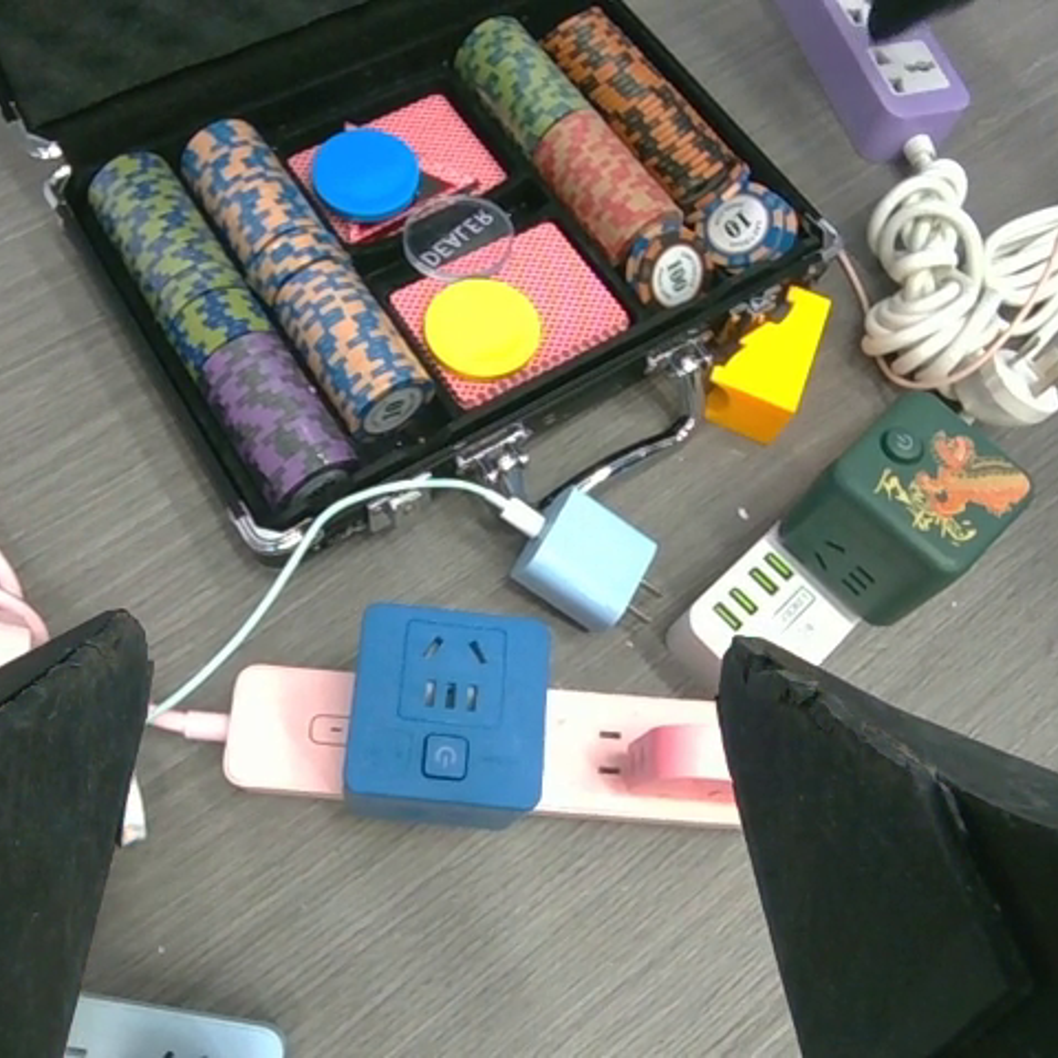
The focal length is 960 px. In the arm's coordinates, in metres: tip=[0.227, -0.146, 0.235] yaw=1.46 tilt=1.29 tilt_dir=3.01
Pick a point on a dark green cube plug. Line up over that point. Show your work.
Dark green cube plug: at (918, 497)
Going straight down, the gripper lands at: (412, 790)
Error right in the picture ≈ 0.168 m
Error up in the picture ≈ 0.096 m
Picture right, in the arm's axes = (cos(yaw), sin(yaw)) = (cos(1.46), sin(1.46)) = (0.111, 0.994)
Picture up, in the arm's axes = (-sin(yaw), cos(yaw)) = (-0.994, 0.111)
Move = error right × picture right + error up × picture up = 0.168 × (0.111, 0.994) + 0.096 × (-0.994, 0.111) = (-0.077, 0.178) m
New position = tip + move = (0.227, -0.146) + (-0.077, 0.178) = (0.150, 0.032) m
Distance to move = √((-0.077)² + 0.178²) = 0.194 m
Lined up already (within 0.02 m)? 0.194 ≥ 0.02, so no
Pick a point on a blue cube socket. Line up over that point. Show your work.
Blue cube socket: at (444, 754)
Going straight down, the gripper lands at: (412, 790)
Error right in the picture ≈ 0.009 m
Error up in the picture ≈ 0.010 m
Picture right, in the arm's axes = (cos(yaw), sin(yaw)) = (cos(1.46), sin(1.46)) = (0.111, 0.994)
Picture up, in the arm's axes = (-sin(yaw), cos(yaw)) = (-0.994, 0.111)
Move = error right × picture right + error up × picture up = 0.009 × (0.111, 0.994) + 0.010 × (-0.994, 0.111) = (-0.009, 0.010) m
New position = tip + move = (0.227, -0.146) + (-0.009, 0.010) = (0.218, -0.136) m
Distance to move = √((-0.009)² + 0.010²) = 0.013 m
Lined up already (within 0.02 m)? 0.013 < 0.02, so yes
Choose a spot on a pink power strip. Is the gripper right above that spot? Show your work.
Pink power strip: at (631, 748)
Going straight down, the gripper lands at: (412, 790)
Error right in the picture ≈ 0.074 m
Error up in the picture ≈ 0.019 m
Picture right, in the arm's axes = (cos(yaw), sin(yaw)) = (cos(1.46), sin(1.46)) = (0.111, 0.994)
Picture up, in the arm's axes = (-sin(yaw), cos(yaw)) = (-0.994, 0.111)
Move = error right × picture right + error up × picture up = 0.074 × (0.111, 0.994) + 0.019 × (-0.994, 0.111) = (-0.011, 0.076) m
New position = tip + move = (0.227, -0.146) + (-0.011, 0.076) = (0.216, -0.070) m
Distance to move = √((-0.011)² + 0.076²) = 0.077 m
Lined up (within 0.02 m)? 0.077 ≥ 0.02, so no
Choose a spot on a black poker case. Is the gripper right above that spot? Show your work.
Black poker case: at (113, 71)
Going straight down, the gripper lands at: (412, 790)
Error right in the picture ≈ -0.137 m
Error up in the picture ≈ 0.313 m
Picture right, in the arm's axes = (cos(yaw), sin(yaw)) = (cos(1.46), sin(1.46)) = (0.111, 0.994)
Picture up, in the arm's axes = (-sin(yaw), cos(yaw)) = (-0.994, 0.111)
Move = error right × picture right + error up × picture up = -0.137 × (0.111, 0.994) + 0.313 × (-0.994, 0.111) = (-0.326, -0.101) m
New position = tip + move = (0.227, -0.146) + (-0.326, -0.101) = (-0.099, -0.247) m
Distance to move = √((-0.326)² + (-0.101)²) = 0.341 m
Lined up (within 0.02 m)? 0.341 ≥ 0.02, so no
